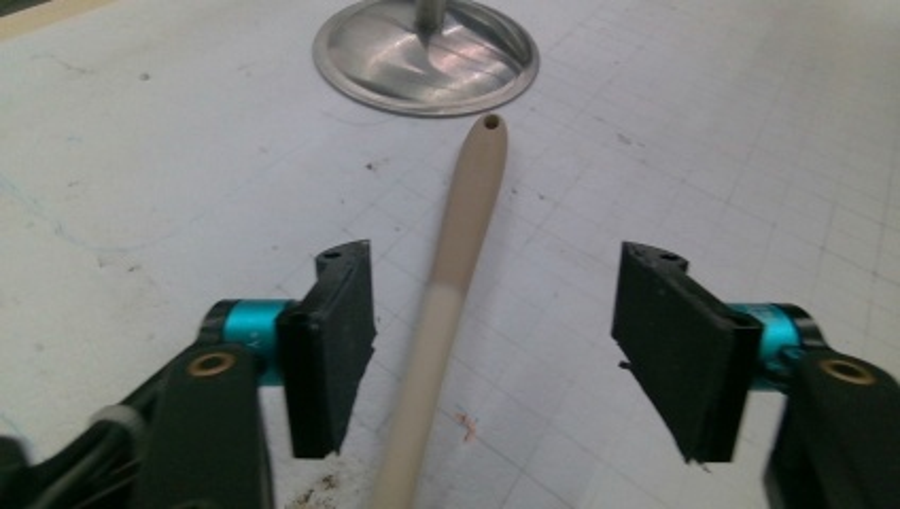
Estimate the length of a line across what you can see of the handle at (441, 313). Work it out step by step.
Physical span ≈ 1.6 cm
Edges: (421, 308), (458, 318)
Span in the image = √((458 − 421)² + (318 − 308)²) = 38 px
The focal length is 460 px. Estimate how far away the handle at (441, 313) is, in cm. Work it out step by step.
Depth = focal length × physical span / span in the image = 460 × 1.6 / 38 = 19.4 cm
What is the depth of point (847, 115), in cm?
30.1
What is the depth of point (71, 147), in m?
0.23
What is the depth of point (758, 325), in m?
0.07
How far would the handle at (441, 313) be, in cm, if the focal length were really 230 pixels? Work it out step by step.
Depth = focal length × physical span / span in the image = 230 × 1.6 / 38 = 9.7 cm
